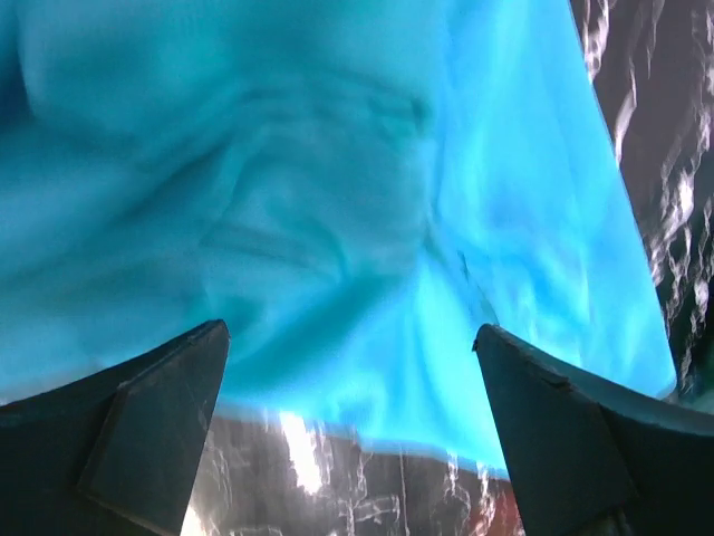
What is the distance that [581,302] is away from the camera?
0.961 ft

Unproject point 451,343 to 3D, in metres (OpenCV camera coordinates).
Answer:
(0.049, 0.037, 0.229)

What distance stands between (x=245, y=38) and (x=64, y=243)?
0.085 m

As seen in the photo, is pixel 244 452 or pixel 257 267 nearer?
pixel 257 267

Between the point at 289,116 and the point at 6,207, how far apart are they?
89mm

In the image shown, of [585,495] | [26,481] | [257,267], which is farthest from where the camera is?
[257,267]

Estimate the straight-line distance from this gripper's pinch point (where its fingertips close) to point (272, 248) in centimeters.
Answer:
4.5

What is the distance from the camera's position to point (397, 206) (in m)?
0.181

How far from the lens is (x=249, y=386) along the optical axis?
7.27 inches

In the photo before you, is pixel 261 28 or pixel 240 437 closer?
pixel 261 28

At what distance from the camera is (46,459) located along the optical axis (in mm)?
61

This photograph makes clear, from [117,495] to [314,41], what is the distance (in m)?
0.136

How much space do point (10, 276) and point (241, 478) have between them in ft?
0.462

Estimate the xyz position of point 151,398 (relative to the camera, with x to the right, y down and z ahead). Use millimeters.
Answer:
(-44, 27, 91)

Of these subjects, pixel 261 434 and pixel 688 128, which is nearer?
pixel 261 434

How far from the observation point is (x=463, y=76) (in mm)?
175

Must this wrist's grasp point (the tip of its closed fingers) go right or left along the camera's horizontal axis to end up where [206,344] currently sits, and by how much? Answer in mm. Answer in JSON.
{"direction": "left", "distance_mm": 42}

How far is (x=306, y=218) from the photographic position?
167 mm

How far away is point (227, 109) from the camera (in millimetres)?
141

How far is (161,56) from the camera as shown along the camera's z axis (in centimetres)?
12.5

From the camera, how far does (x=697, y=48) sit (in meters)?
0.240

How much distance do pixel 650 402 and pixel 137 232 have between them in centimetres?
14.8

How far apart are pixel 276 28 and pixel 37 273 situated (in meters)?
0.107

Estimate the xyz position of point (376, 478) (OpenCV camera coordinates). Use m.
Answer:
(0.011, 0.130, 0.272)

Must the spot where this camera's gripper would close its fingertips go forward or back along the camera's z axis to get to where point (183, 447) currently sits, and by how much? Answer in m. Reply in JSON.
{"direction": "back", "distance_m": 0.040}

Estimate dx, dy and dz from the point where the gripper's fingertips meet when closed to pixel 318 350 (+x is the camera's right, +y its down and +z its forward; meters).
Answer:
(-0.015, 0.014, 0.039)

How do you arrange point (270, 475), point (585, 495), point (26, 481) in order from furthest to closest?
point (270, 475), point (585, 495), point (26, 481)
